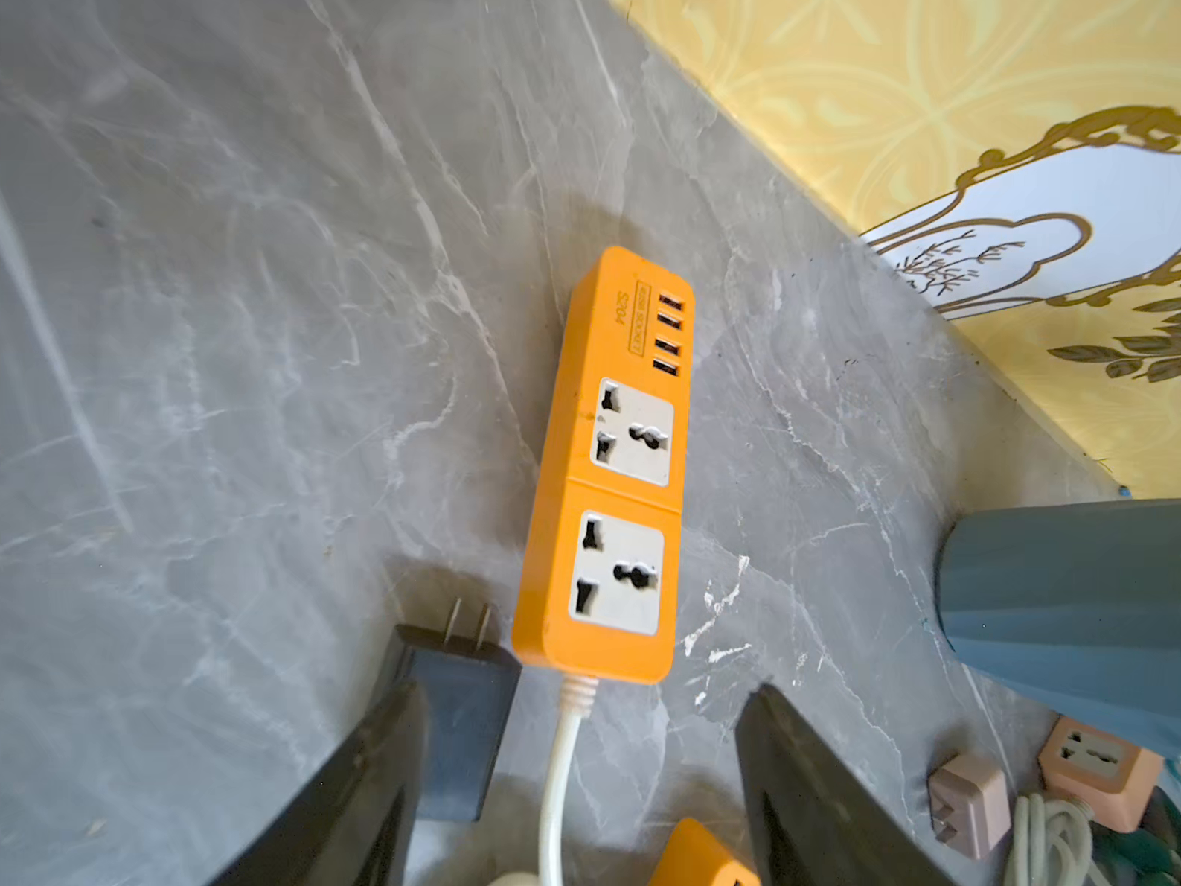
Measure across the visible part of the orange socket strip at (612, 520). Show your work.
True size ≈ 15.2 cm
Edges: (587, 675), (655, 265)
Size in the image = √((655 − 587)² + (675 − 265)²) = 416 px
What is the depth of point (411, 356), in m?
0.20
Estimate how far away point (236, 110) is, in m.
0.18
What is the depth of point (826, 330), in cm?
31.9
